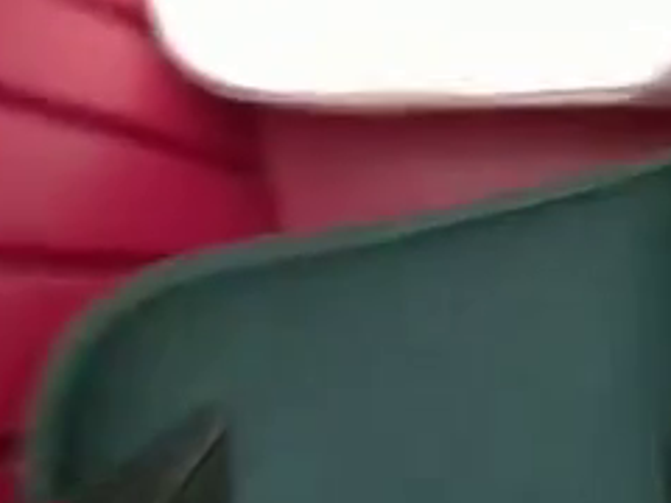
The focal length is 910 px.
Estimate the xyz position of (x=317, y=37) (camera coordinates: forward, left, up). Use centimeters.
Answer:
(21.5, 0.4, 5.0)

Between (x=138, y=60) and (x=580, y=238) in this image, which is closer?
(x=580, y=238)

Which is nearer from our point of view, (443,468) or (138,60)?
(443,468)

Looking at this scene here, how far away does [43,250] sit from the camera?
0.547ft

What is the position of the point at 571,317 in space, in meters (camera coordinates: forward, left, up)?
(0.154, -0.041, -0.011)

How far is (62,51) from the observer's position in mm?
184

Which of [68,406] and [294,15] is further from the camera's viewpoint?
[294,15]

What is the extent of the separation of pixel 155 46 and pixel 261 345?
98mm

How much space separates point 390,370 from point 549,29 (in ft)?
0.28

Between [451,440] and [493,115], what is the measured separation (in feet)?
0.37

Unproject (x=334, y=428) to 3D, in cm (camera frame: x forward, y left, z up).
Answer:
(15.3, 0.0, -3.0)

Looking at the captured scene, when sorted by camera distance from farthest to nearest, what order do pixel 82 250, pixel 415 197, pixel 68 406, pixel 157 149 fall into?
pixel 415 197 > pixel 157 149 > pixel 82 250 > pixel 68 406

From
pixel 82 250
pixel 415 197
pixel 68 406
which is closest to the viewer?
pixel 68 406

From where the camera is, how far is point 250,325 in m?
0.15

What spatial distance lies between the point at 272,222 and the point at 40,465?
0.413 feet

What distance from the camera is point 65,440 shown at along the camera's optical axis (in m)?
0.14

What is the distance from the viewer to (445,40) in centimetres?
20.4

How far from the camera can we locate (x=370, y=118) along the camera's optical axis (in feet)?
0.83

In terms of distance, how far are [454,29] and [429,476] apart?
0.335ft

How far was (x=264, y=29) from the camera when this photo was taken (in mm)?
216

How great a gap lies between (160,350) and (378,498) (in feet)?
0.14

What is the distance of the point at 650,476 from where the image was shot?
152 millimetres

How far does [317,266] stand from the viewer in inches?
6.03
